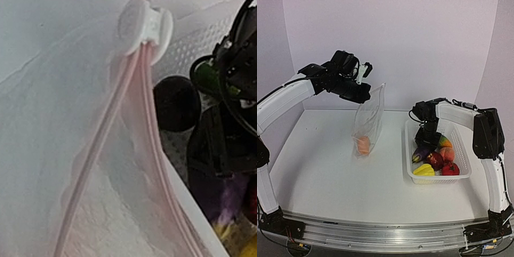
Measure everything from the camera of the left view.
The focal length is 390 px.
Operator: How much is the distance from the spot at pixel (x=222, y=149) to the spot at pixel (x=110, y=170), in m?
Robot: 0.123 meters
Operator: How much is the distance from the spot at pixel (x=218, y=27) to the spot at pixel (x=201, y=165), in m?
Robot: 0.183 meters
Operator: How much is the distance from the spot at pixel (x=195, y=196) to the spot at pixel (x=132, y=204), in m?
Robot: 0.069 meters
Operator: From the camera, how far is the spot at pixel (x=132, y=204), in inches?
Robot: 15.9 inches
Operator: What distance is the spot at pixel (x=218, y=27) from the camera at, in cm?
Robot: 47.3 centimeters
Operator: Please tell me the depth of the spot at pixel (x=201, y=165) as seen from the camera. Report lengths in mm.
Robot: 398 millimeters
